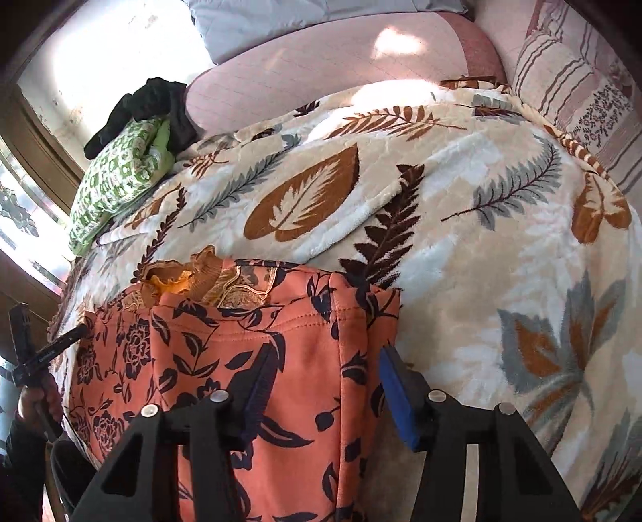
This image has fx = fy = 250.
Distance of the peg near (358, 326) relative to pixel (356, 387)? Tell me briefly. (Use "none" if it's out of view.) none
